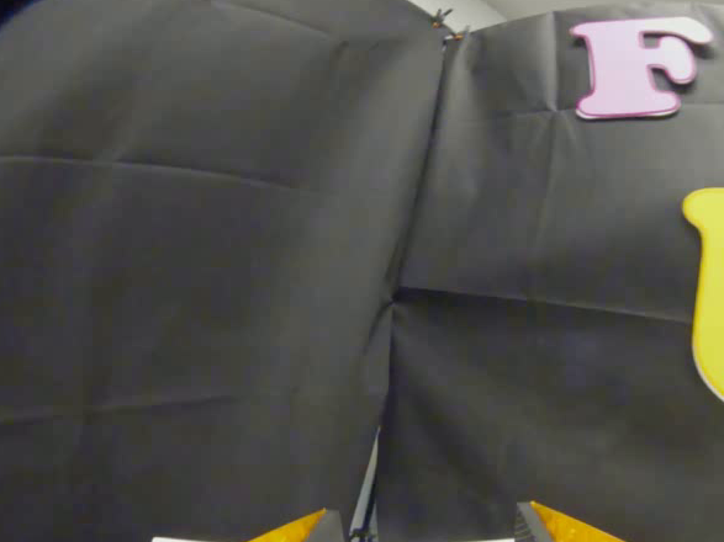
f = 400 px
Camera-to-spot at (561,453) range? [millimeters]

469

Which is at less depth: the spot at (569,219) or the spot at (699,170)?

spot at (699,170)

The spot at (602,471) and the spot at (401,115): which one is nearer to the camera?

spot at (602,471)

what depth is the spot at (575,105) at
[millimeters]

575

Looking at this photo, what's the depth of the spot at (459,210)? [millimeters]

716

